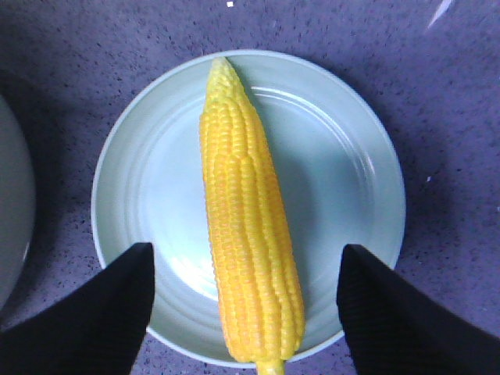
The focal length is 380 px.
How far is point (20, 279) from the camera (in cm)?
27.5
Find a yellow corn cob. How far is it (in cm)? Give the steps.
Pixel: (261, 305)
Endpoints: (208, 222), (283, 211)
Span in pixels = √((283 − 208)² + (222 − 211)²) = 76 px
True span ≈ 4.4 cm
Distance = focal length × true span ÷ span in pixels = 380 × 4.4 ÷ 76 = 22.0 cm
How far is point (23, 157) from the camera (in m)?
0.248
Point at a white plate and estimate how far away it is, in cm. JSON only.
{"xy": [336, 159], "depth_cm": 25.3}
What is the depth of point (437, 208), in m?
0.253
